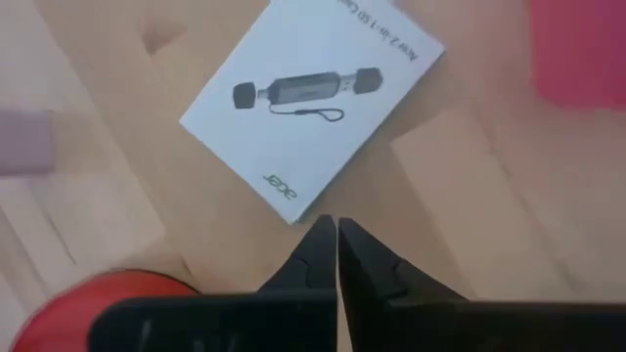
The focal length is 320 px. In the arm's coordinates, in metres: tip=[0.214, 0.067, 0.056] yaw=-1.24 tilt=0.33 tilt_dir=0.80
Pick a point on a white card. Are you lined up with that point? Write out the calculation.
White card: at (325, 65)
Where the gripper would land: (350, 199)
Offset right in the picture ~ -0.013 m
Offset up in the picture ~ 0.072 m
Picture right, in the arm's axes = (cos(yaw), sin(yaw)) = (cos(-1.24), sin(-1.24)) = (0.325, -0.946)
Picture up, in the arm's axes = (-sin(yaw), cos(yaw)) = (0.946, 0.325)
Move = offset right * picture right + offset up * picture up = -0.013 * (0.325, -0.946) + 0.072 * (0.946, 0.325) = (0.064, 0.036) m
New position = tip + move = (0.214, 0.067) + (0.064, 0.036) = (0.278, 0.103) m
Length of the move = sqrt(0.064**2 + 0.036**2) = 0.073 m
Lined up (within 0.02 m)? 0.073 >= 0.02, so no
